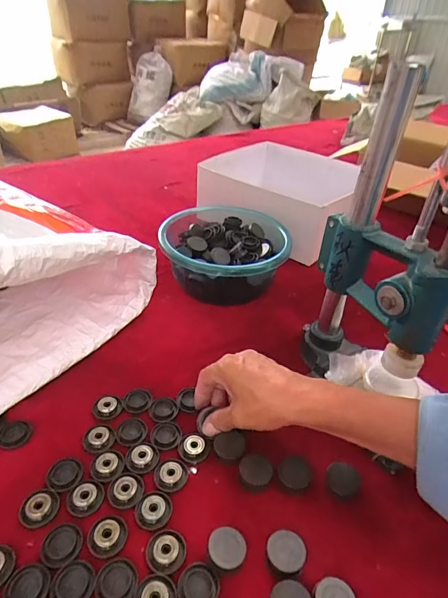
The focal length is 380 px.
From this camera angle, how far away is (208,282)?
582mm

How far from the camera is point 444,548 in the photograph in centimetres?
33.6

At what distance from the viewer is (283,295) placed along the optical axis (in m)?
0.636

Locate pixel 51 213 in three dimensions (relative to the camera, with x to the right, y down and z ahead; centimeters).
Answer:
(-25.8, -12.8, 56.8)

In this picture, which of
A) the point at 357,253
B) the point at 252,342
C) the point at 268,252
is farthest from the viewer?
the point at 268,252

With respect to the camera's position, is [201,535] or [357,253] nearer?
[201,535]

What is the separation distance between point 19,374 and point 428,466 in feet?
1.406

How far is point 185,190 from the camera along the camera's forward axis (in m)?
0.977

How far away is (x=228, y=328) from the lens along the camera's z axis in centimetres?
55.5

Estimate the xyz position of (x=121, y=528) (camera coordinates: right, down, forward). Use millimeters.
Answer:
(-91, 204, 338)

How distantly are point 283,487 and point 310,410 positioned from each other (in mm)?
96

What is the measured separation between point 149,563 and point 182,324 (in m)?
0.312

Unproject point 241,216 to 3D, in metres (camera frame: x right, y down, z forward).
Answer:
(0.032, -0.151, 0.697)

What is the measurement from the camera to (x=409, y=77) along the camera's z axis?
33.1cm

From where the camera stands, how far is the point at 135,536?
33.6 centimetres

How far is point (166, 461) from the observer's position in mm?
389

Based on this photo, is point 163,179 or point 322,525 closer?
point 322,525

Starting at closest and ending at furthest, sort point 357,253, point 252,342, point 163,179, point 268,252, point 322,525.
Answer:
point 322,525
point 357,253
point 252,342
point 268,252
point 163,179

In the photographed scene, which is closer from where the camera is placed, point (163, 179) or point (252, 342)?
point (252, 342)

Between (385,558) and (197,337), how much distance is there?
33.0 centimetres

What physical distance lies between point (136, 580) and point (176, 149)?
1138mm

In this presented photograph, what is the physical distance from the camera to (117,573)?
1.016 ft

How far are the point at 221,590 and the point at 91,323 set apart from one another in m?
0.346
